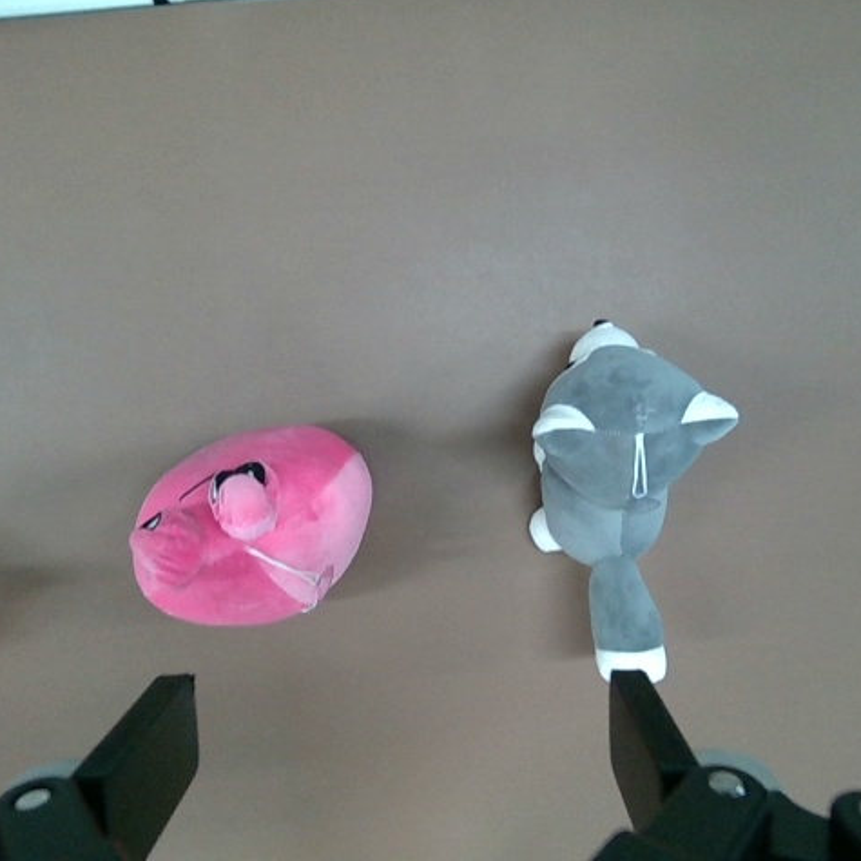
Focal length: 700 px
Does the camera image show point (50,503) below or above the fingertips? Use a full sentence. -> Point (50,503) appears above the fingertips in the camera image.
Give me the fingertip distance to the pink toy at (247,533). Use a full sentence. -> Measured from the fingertips, the pink toy at (247,533) is 29.1 centimeters away.
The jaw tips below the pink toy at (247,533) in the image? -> Yes.
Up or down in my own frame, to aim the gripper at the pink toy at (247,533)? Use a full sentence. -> To aim directly at the pink toy at (247,533), the end effector must shift, in its own frame, down.
